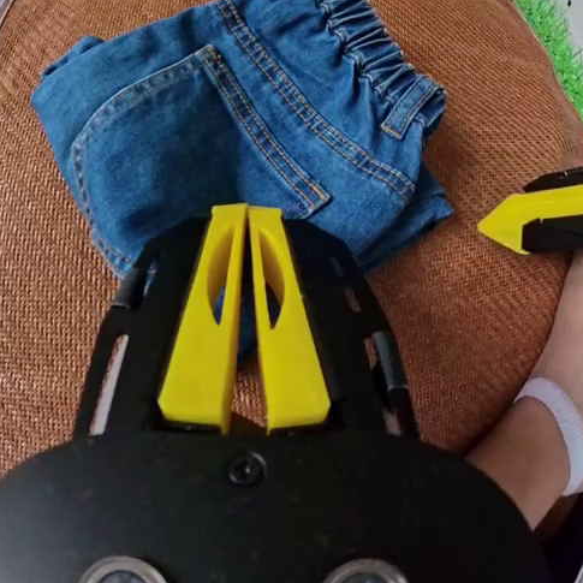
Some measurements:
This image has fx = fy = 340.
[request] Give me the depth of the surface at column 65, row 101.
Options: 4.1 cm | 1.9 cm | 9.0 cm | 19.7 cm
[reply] 19.7 cm
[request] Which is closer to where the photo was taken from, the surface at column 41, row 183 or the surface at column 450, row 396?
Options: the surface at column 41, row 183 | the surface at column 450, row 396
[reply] the surface at column 41, row 183
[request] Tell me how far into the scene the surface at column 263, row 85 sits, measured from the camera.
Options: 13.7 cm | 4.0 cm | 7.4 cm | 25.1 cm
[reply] 25.1 cm
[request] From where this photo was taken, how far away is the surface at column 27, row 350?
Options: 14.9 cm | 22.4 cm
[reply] 22.4 cm
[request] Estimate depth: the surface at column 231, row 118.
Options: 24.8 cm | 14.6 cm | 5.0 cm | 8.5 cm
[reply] 24.8 cm
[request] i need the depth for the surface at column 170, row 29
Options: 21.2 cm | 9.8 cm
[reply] 21.2 cm
